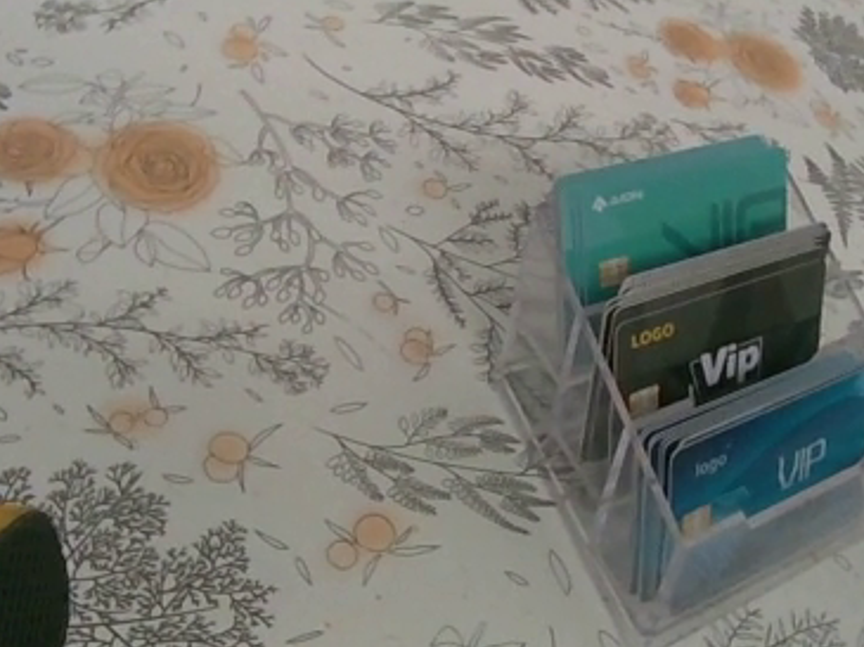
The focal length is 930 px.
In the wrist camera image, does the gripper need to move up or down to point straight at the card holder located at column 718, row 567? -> down
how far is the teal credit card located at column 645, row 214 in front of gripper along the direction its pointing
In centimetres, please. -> 18.5
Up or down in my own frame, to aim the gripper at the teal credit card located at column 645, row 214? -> down
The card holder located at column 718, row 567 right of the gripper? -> Yes
